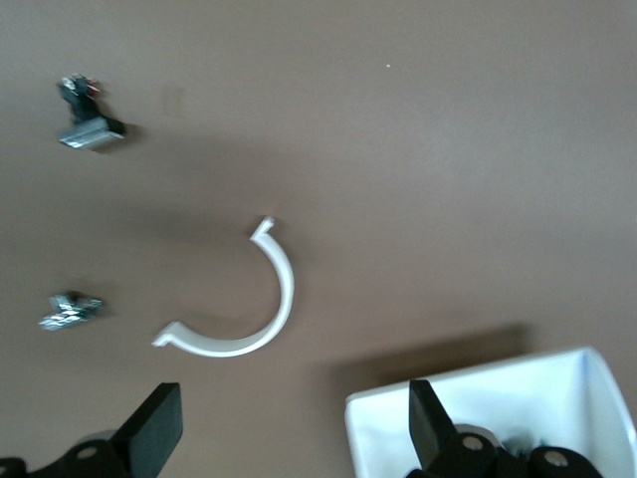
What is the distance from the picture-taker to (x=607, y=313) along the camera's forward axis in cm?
46.0

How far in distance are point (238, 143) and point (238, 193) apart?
0.171 feet

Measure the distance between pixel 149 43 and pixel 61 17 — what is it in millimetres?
84

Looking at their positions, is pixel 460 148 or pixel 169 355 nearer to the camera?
pixel 460 148

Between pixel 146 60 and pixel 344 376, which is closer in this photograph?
pixel 146 60

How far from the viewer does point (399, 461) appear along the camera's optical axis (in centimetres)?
41.5

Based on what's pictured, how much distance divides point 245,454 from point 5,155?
448 millimetres

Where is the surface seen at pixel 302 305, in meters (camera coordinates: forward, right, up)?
(0.450, -0.023, -0.072)

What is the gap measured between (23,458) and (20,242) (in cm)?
29.6

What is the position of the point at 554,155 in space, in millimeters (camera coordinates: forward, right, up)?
(410, 250, 94)

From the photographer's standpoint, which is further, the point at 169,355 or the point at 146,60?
the point at 169,355

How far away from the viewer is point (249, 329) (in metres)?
0.457

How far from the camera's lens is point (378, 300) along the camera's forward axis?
0.451m

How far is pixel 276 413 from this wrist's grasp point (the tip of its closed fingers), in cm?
36.3

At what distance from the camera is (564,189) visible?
0.420 meters

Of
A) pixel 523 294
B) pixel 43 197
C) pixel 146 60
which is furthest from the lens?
pixel 523 294

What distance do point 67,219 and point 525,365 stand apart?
1.682 feet

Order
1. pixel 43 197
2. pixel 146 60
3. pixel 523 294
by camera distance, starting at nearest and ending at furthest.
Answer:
pixel 146 60 < pixel 43 197 < pixel 523 294

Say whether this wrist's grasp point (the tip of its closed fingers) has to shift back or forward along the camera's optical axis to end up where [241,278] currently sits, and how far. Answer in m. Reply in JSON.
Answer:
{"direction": "forward", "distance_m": 0.276}

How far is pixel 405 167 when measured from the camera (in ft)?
1.347

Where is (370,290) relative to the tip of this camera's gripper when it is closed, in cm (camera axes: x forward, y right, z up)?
(28.3, 6.7, 0.8)

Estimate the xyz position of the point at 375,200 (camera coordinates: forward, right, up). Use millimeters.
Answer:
(419, 59, 46)

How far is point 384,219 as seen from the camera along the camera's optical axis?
1.394 ft

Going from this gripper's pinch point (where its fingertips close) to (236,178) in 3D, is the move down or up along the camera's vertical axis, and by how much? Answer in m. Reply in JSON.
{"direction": "up", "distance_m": 0.131}

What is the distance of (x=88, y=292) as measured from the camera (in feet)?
1.447

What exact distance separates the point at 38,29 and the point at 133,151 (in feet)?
0.452

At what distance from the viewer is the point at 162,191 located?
16.25 inches
